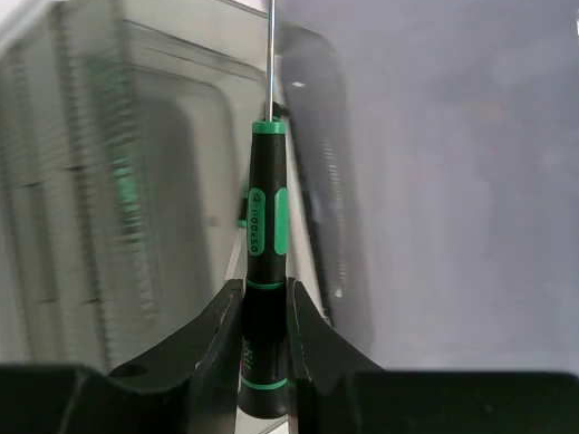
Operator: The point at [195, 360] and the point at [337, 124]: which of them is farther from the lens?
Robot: point at [337, 124]
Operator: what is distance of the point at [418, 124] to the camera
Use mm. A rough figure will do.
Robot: 346
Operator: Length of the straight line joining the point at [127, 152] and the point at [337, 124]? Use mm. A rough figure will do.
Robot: 232
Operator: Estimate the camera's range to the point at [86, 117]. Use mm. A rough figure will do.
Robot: 218
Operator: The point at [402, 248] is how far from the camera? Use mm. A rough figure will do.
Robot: 385
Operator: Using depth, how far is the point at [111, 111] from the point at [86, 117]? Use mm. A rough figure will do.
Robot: 17
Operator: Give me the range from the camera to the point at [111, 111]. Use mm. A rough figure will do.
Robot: 212
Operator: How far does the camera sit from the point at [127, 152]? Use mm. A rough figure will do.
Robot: 207
